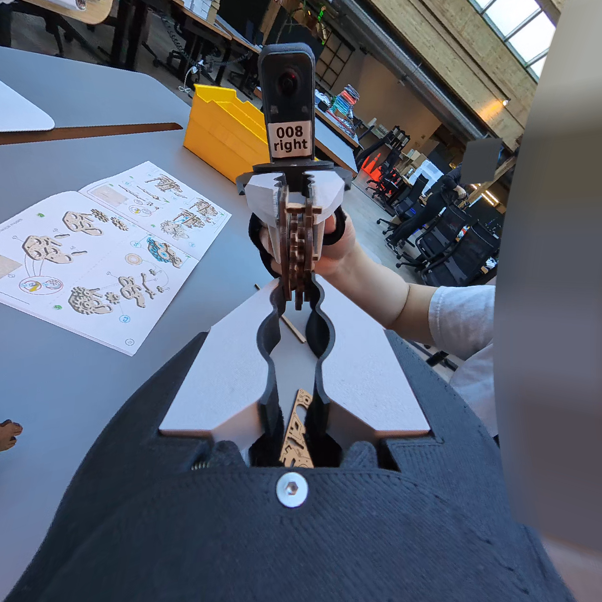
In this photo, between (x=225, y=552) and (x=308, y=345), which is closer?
(x=225, y=552)

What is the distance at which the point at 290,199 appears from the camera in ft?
0.74

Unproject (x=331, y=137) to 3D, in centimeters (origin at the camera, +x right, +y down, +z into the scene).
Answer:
(23.5, -125.9, 207.5)

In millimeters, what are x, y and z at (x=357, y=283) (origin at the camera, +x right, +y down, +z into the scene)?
(81, -25, 386)

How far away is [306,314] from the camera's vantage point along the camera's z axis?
401 millimetres

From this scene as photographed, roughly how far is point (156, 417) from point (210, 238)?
1.131ft

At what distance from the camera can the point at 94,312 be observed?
0.22m

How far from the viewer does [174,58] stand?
3.55 meters

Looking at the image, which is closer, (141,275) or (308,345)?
(141,275)

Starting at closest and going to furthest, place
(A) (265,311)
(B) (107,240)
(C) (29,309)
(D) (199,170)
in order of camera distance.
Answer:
(A) (265,311), (C) (29,309), (B) (107,240), (D) (199,170)

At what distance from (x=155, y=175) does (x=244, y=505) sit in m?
0.46

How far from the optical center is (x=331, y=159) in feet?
5.53

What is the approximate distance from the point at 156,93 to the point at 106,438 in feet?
2.57

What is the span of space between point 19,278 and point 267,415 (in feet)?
0.82

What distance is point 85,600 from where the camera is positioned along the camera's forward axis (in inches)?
1.50

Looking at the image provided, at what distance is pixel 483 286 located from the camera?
0.40 metres

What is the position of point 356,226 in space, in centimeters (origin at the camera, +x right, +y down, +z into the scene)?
(80.8, -108.8, 389.6)

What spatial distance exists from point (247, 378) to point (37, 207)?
304 millimetres

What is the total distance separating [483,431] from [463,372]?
1.193ft

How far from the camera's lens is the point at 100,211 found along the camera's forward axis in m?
0.28

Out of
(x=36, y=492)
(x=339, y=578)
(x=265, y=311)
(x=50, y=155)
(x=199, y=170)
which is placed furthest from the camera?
(x=199, y=170)

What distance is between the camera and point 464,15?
199.03 inches

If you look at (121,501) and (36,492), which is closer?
(121,501)
